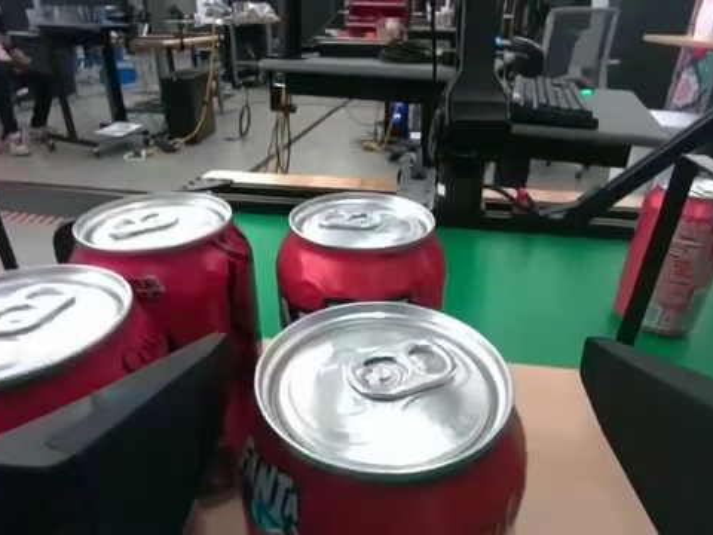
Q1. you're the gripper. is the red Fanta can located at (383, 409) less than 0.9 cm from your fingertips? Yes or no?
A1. No.

